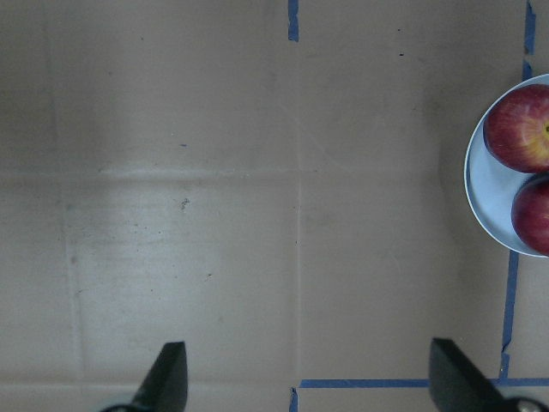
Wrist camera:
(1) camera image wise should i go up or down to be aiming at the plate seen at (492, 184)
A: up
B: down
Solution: A
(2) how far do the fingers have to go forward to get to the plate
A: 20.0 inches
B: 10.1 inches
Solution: B
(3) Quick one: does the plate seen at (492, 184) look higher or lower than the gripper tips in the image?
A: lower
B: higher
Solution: B
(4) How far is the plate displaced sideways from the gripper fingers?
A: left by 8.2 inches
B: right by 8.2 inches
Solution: B
